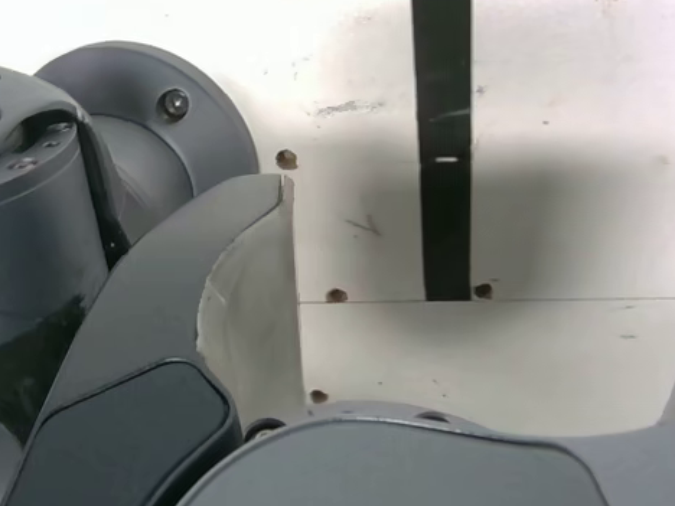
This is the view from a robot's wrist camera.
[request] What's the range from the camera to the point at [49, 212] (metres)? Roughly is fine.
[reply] I'd say 0.12m.
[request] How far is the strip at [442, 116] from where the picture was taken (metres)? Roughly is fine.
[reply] Its depth is about 0.21m.
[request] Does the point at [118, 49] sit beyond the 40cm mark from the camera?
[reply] Nope.
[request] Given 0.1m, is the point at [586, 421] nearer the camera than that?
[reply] Nope.
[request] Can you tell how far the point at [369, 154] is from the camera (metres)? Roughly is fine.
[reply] About 0.22m from the camera.
